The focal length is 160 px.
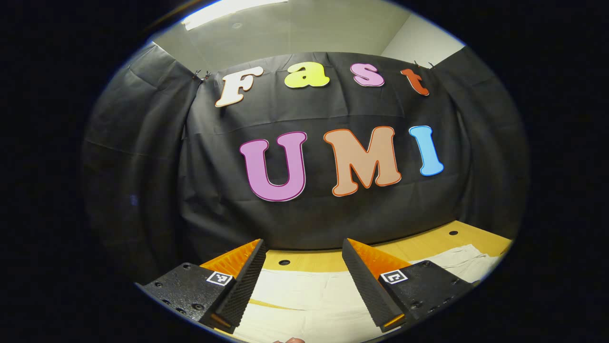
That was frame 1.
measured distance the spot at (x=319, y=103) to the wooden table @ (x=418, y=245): 95.5 centimeters
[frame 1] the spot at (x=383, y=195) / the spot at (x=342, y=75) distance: 77.3 centimeters
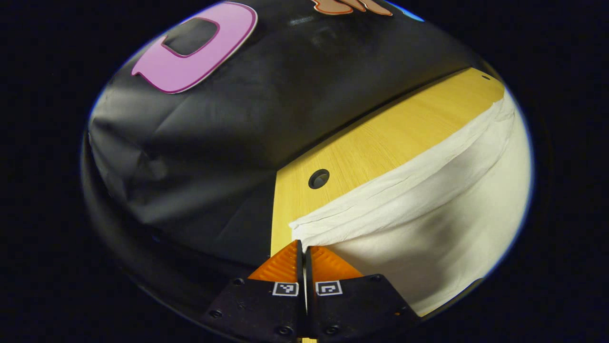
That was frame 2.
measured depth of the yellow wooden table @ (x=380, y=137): 29.6 centimeters
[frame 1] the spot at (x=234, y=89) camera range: 76.6 centimeters
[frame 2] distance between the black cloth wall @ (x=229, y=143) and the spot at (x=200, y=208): 26.9 centimeters
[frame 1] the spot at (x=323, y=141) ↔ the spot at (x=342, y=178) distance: 21.3 centimeters
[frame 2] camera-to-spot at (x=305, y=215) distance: 27.6 centimeters
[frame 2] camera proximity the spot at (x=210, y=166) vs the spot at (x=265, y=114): the spot at (x=265, y=114)
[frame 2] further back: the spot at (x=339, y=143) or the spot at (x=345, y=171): the spot at (x=339, y=143)
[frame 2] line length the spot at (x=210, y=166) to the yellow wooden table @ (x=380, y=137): 42.6 centimeters
